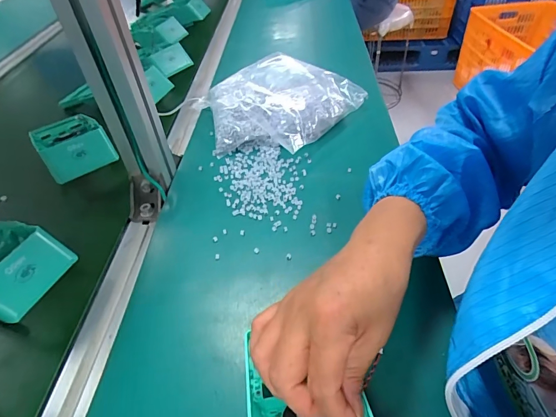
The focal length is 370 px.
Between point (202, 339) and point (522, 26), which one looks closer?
point (202, 339)

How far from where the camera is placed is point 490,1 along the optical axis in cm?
181.9

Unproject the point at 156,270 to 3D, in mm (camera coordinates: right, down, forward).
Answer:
(-120, 61, 370)

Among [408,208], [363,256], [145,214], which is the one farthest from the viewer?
[145,214]

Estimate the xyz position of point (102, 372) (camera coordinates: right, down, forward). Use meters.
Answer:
(-0.140, 0.131, 0.304)

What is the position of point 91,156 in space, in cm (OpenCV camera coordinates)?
(-23.6, -6.6, 47.6)

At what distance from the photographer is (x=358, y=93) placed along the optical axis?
22.19 inches

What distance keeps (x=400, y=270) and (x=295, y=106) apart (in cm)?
33.4

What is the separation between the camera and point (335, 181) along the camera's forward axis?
18.01 inches

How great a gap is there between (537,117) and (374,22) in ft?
5.23

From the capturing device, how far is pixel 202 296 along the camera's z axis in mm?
348

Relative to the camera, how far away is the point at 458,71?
1999mm

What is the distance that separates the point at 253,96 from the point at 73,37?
0.24 meters

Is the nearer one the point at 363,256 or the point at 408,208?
the point at 363,256

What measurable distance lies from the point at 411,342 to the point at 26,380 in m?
0.32

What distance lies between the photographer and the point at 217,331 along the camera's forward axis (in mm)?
318

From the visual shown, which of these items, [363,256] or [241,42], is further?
[241,42]

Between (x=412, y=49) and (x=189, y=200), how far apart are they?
85.88 inches

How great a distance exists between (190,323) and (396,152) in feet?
0.77

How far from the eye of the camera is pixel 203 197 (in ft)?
1.49

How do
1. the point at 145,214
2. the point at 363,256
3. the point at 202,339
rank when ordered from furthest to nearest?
the point at 145,214, the point at 202,339, the point at 363,256

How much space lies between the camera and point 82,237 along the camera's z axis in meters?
0.43

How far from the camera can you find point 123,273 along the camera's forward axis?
1.232 ft
